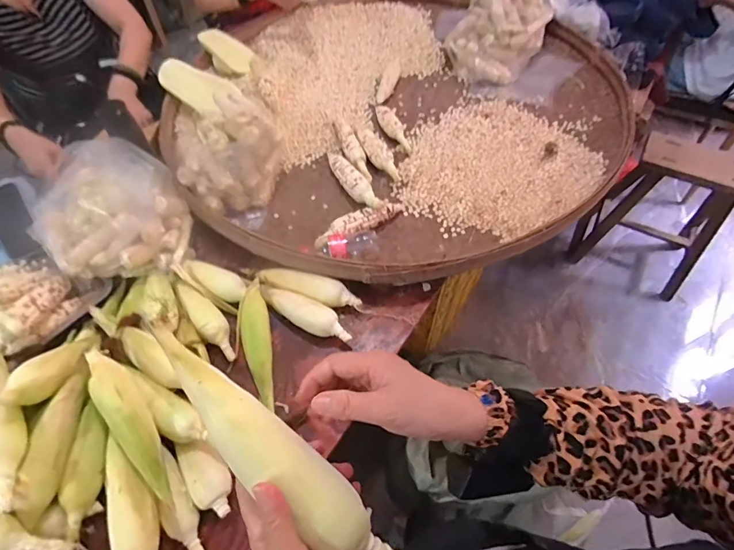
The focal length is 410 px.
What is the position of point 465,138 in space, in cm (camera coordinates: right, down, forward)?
(26.2, -36.3, 109.2)

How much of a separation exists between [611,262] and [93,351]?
1.83 meters

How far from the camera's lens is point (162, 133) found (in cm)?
103.9

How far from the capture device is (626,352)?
1.40 metres

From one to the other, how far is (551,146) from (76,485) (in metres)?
1.20

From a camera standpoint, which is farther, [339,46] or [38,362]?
[339,46]

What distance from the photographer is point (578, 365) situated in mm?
1431

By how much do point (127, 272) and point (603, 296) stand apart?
1.73m

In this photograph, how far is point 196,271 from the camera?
83.4 centimetres

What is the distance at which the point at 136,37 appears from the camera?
1.19 meters

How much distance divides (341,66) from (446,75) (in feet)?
1.11

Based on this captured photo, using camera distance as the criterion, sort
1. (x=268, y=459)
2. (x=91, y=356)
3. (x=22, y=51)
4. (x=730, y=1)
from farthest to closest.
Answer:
(x=730, y=1) > (x=22, y=51) > (x=91, y=356) > (x=268, y=459)

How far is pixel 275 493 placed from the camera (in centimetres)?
28.0

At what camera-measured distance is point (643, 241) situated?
1762 mm

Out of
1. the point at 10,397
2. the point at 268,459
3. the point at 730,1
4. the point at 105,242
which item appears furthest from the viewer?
the point at 730,1

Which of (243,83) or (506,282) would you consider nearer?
(243,83)

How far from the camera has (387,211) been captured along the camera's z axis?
930mm

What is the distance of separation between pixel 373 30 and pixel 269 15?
38.1cm

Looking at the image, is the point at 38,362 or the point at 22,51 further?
the point at 22,51

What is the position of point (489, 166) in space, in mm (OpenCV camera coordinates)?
(310, -273, 1035)

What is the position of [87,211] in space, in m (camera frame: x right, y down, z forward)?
(-0.529, -0.120, 0.775)

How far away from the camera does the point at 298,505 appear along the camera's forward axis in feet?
0.95

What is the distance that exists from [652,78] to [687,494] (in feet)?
4.98
